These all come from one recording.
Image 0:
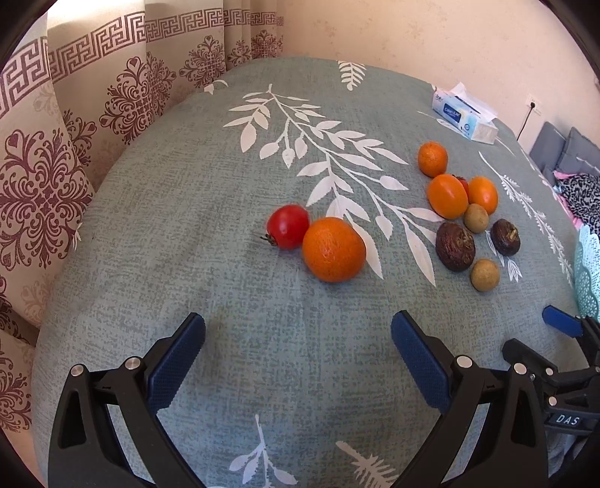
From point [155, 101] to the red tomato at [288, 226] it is 16.1 in.
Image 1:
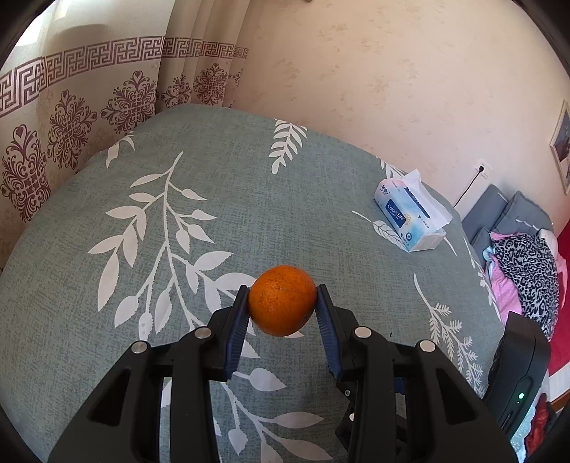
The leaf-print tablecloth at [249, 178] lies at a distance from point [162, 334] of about 8.7 in.
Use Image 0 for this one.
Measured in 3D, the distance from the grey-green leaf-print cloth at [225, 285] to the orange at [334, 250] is 2.6 in.
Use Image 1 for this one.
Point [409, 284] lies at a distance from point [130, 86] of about 21.9 in.
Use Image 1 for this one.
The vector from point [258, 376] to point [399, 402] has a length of 5.7 in.
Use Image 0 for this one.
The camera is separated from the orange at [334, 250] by 4.7 in.
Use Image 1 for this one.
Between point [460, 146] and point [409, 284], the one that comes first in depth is point [409, 284].
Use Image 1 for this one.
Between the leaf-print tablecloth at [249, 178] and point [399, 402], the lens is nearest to point [399, 402].
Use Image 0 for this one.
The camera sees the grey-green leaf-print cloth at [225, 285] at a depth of 5.1 in.
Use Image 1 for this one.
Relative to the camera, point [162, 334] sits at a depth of 5.4 in.
